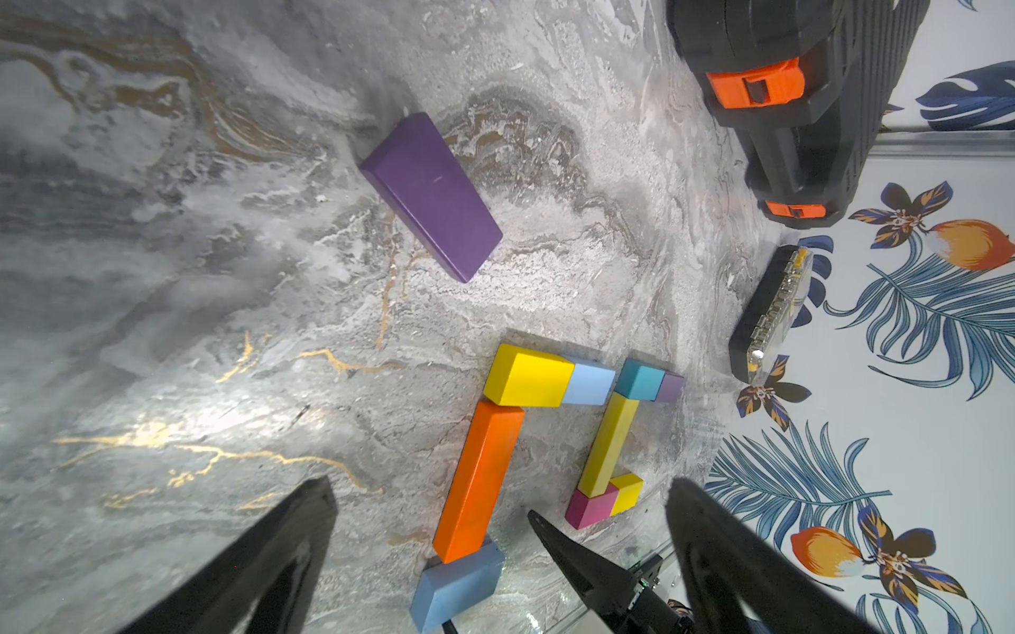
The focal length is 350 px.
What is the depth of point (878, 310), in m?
0.609
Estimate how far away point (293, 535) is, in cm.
7.9
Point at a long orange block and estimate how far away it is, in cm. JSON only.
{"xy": [495, 430], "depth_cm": 20.0}
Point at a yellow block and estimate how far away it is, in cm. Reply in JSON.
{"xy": [530, 377], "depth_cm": 20.7}
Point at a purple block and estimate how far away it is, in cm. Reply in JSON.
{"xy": [414, 173], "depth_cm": 12.9}
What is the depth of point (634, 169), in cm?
24.5
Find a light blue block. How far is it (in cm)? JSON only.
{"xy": [456, 584], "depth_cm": 22.1}
